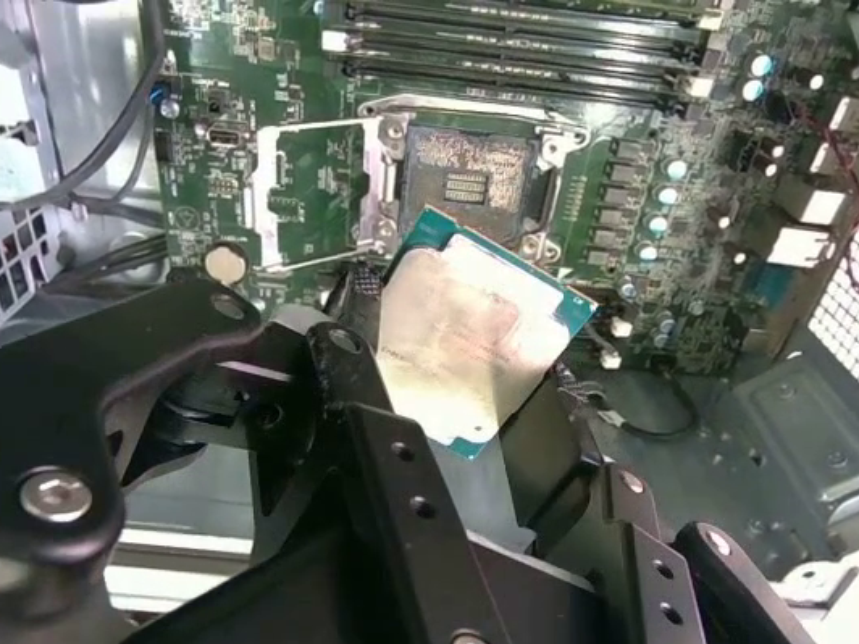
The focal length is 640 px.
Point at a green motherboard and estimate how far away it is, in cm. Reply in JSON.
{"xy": [617, 141], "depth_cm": 28.2}
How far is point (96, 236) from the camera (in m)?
0.334
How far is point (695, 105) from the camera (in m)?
0.258
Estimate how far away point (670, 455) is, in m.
0.302
